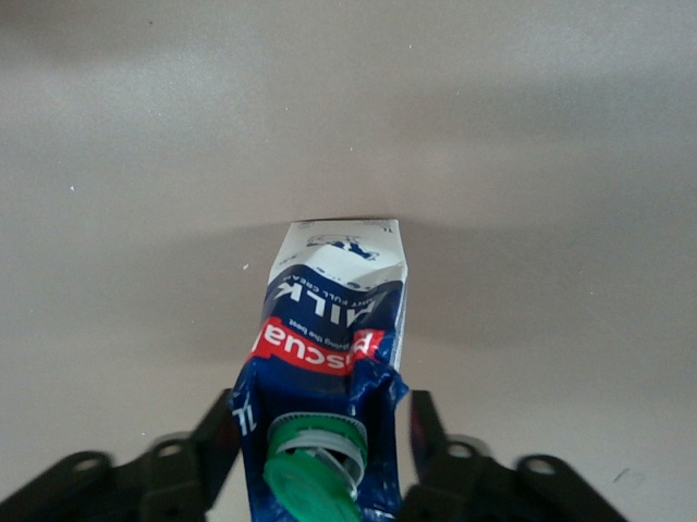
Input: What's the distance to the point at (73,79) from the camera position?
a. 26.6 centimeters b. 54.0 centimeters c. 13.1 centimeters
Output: a
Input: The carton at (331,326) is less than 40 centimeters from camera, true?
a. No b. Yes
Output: b
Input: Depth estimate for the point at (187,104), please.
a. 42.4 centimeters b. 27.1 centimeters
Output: b
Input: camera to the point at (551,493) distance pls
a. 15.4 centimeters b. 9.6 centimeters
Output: b
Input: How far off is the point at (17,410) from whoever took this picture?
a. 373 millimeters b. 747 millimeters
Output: a
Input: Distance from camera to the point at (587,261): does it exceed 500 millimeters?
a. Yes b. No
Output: b
